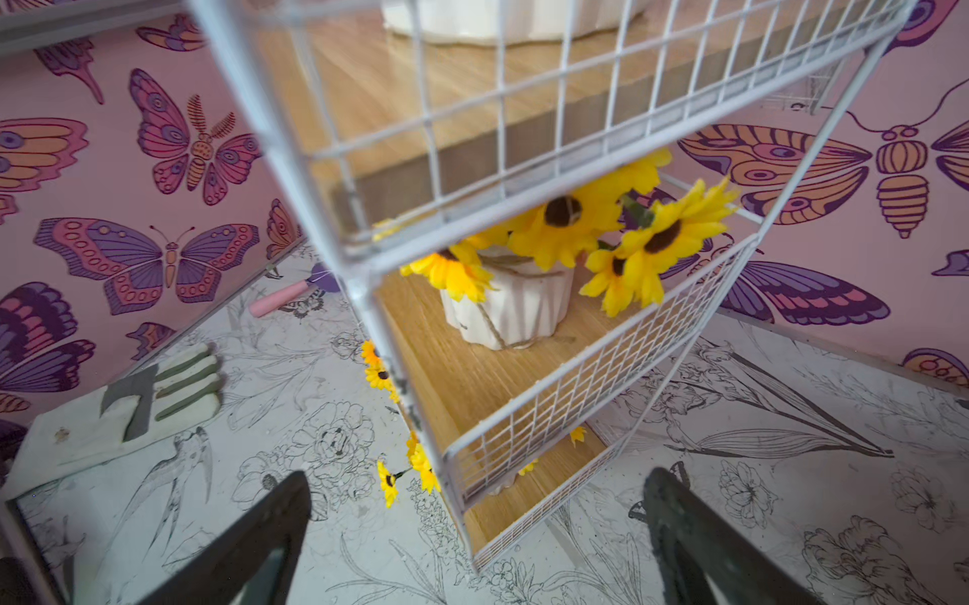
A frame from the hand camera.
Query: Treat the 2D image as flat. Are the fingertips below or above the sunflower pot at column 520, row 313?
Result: below
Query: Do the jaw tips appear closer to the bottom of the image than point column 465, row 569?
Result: no
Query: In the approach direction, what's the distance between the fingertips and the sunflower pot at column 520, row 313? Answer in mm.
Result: 113
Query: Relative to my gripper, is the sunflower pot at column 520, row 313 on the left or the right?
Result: right
